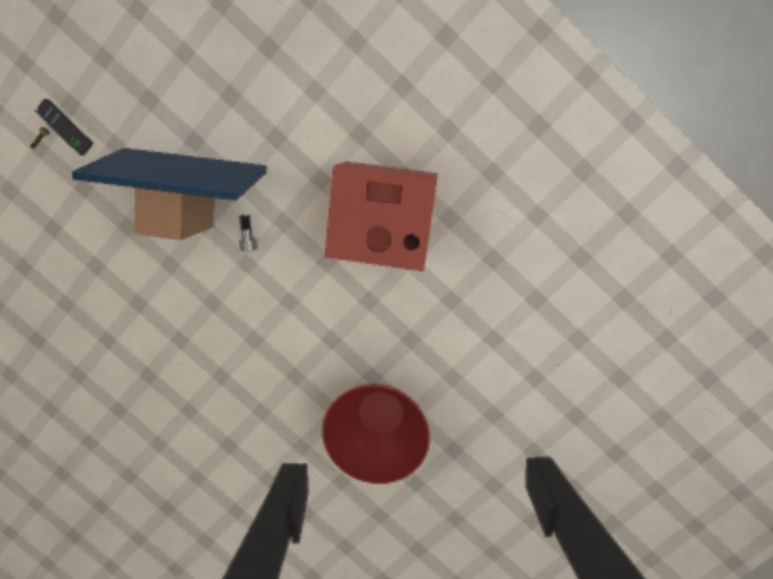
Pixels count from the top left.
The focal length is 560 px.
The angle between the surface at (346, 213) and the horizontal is 0°.
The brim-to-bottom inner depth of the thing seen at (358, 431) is 47 mm.
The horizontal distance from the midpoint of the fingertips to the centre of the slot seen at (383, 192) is 72 mm.
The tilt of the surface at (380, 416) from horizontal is 0°.
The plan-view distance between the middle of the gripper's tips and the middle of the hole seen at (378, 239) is 54 mm.
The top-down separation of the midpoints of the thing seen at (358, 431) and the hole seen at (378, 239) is 200 mm.
